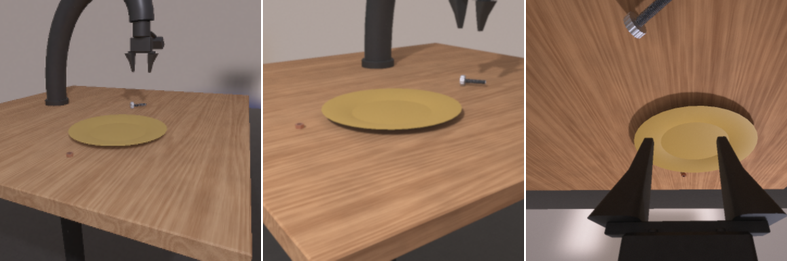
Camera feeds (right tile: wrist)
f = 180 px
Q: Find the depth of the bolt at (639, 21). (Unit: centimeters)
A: 17.5 cm, roughly.
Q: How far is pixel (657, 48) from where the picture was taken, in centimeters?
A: Its depth is about 21.3 cm.
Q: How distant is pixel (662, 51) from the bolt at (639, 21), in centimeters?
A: ~4.8 cm
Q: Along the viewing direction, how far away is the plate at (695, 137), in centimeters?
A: Close to 34.8 cm.
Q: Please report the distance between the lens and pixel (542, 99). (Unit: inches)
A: About 12.2 in.
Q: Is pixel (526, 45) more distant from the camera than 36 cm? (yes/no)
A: No.
